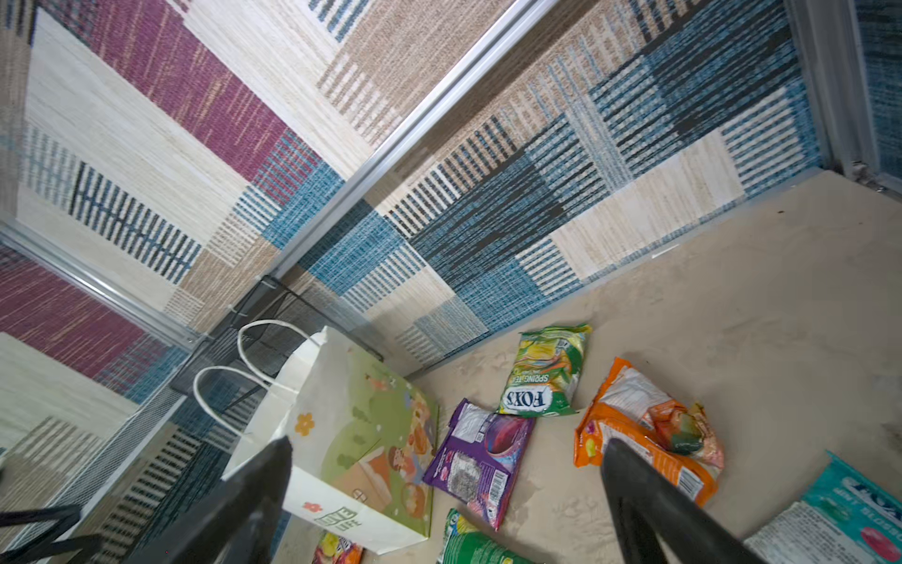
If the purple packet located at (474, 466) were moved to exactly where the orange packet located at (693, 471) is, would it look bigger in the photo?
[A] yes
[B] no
A
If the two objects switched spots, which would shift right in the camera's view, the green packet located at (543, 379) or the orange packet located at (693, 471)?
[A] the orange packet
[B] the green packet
B
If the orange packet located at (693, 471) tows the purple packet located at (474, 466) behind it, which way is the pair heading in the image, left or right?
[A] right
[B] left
A
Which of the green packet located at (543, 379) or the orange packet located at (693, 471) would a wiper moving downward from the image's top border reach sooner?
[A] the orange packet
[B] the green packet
B
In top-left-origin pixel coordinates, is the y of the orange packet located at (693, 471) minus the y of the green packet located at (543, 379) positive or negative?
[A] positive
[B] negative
A
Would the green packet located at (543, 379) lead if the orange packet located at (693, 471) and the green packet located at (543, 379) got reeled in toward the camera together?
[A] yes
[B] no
B
